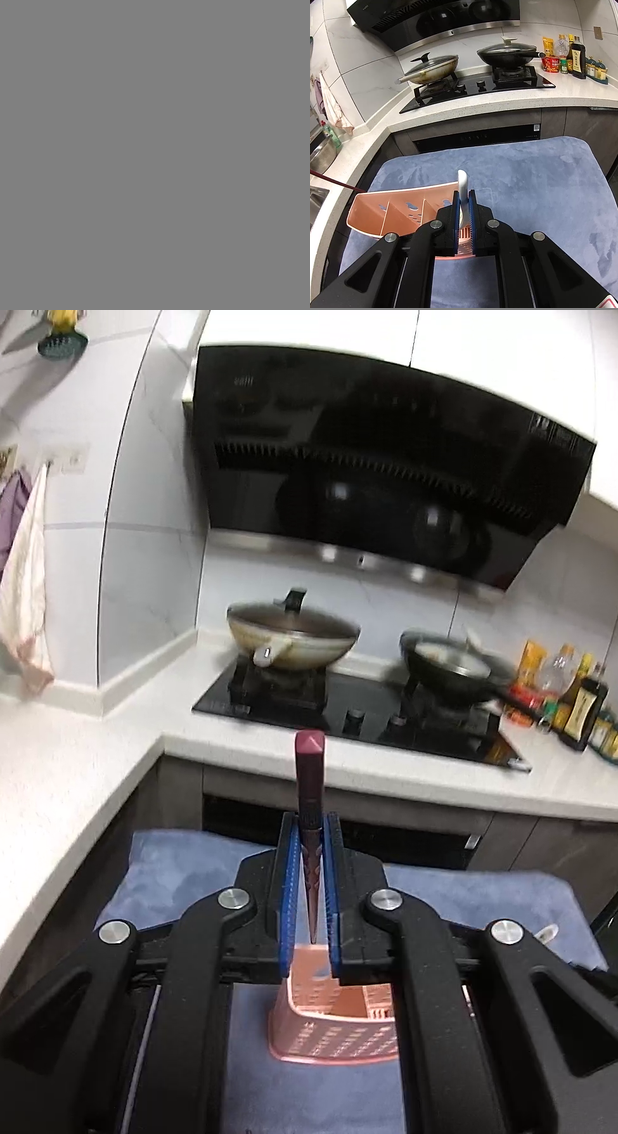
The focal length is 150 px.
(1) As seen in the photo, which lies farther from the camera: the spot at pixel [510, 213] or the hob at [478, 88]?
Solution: The hob at [478, 88].
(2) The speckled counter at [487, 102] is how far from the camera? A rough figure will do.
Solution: 52 cm.
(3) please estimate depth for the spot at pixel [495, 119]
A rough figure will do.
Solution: 56 cm.
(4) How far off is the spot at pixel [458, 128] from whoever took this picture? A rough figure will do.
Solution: 61 cm.
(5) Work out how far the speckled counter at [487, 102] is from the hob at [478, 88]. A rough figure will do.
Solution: 19 cm.
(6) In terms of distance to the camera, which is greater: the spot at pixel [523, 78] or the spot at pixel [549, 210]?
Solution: The spot at pixel [523, 78].
